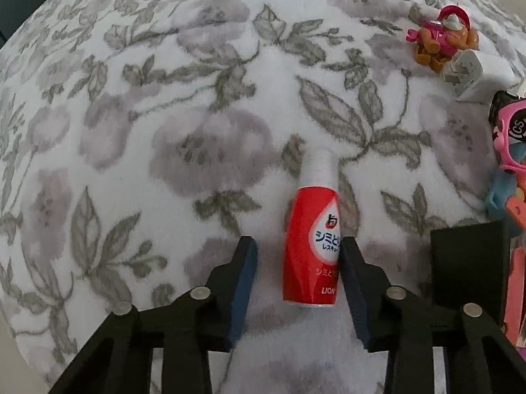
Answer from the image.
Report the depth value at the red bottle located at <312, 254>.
Around 10.6cm.
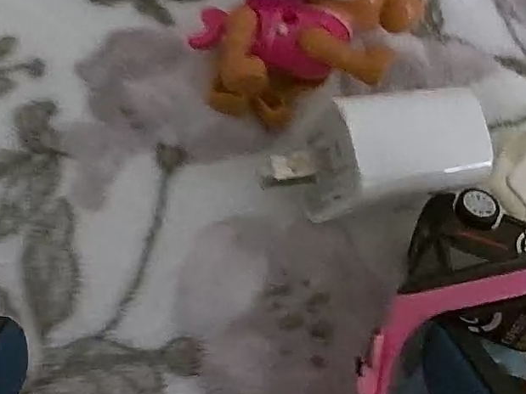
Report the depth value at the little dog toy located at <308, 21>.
Around 14.6cm.
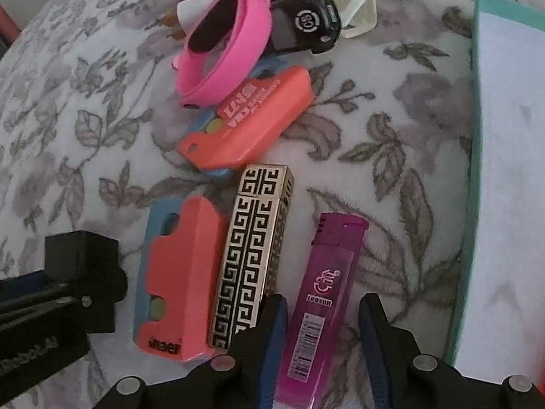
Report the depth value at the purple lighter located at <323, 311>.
Around 11.8cm.
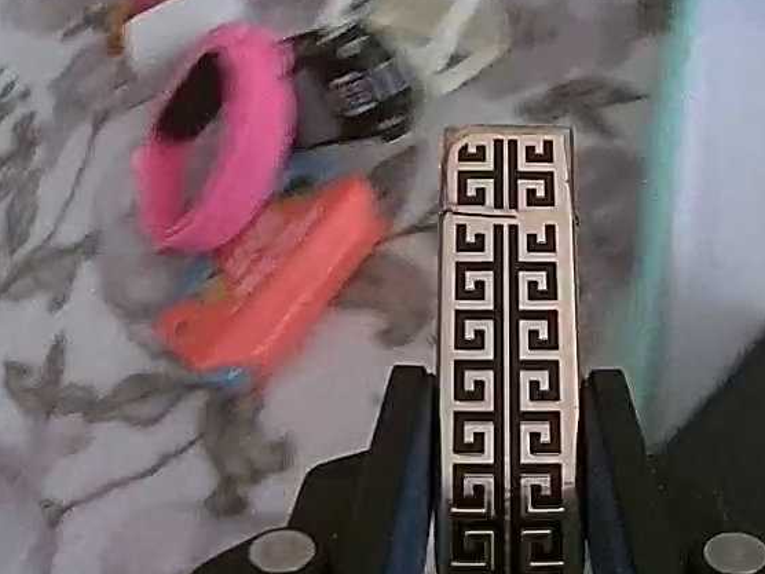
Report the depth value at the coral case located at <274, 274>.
Around 22.1cm.
